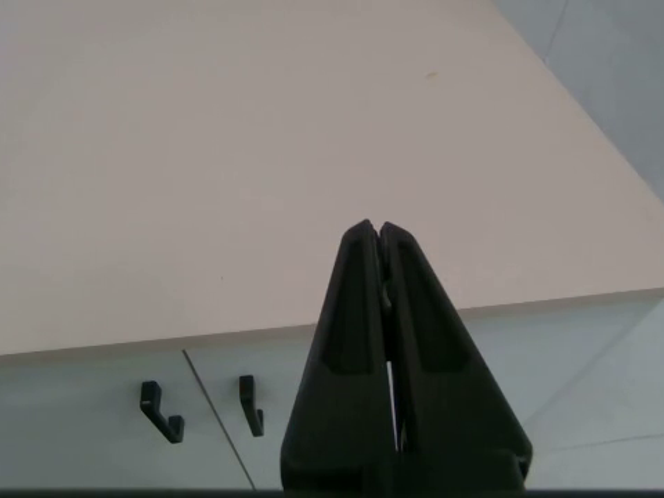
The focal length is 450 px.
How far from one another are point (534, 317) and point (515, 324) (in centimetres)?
1.6

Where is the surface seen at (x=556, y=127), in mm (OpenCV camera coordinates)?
(240, -130, 476)

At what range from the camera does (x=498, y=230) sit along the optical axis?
378 mm

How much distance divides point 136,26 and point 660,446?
1.248 metres

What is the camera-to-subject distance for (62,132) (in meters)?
0.435

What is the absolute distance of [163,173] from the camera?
1.340 feet

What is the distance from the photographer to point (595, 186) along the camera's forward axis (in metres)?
0.418

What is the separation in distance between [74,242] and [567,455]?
3.315ft

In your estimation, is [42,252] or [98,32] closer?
[42,252]

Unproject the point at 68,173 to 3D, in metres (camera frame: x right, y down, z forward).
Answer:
(-0.229, -0.066, 0.401)

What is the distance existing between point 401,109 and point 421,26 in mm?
207

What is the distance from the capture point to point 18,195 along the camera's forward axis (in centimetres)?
38.2

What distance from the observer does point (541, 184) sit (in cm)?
41.8

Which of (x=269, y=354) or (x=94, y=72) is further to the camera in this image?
(x=94, y=72)

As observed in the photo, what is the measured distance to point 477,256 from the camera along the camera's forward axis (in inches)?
14.17

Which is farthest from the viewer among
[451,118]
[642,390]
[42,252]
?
[642,390]

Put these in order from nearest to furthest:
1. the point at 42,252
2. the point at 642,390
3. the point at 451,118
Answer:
1. the point at 42,252
2. the point at 451,118
3. the point at 642,390

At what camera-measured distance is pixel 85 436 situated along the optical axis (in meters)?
0.471

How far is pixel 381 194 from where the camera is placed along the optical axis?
40.3 centimetres

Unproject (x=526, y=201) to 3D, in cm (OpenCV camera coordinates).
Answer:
(17.5, -4.3, 40.2)

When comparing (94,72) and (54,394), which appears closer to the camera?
(54,394)

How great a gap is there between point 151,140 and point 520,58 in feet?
1.505

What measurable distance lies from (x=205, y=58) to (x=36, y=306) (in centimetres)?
34.0
